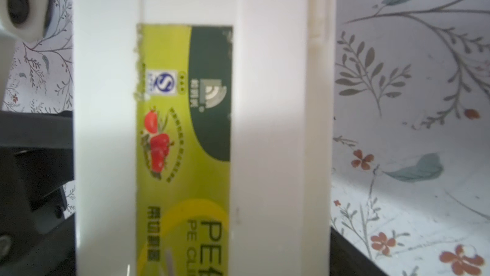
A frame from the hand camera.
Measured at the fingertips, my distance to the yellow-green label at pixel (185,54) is 7.8 cm.
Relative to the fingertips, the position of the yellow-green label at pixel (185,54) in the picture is higher.
